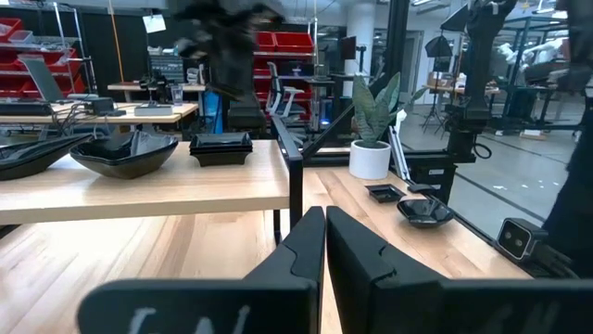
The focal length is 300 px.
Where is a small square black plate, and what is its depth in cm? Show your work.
Pixel: (384, 193)
Edges: (370, 194), (402, 192)
Span in pixels = √((402 − 370)² + (194 − 192)²) = 32 px
Real span ≈ 6.8 cm
Distance from the camera = focal length × real span / span in pixels = 300 × 6.8 / 32 = 63.8 cm
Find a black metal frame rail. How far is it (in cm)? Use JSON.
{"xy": [289, 149], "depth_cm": 25.0}
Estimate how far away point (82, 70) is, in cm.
355.4
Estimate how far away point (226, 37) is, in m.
0.387
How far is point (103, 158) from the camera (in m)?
0.279
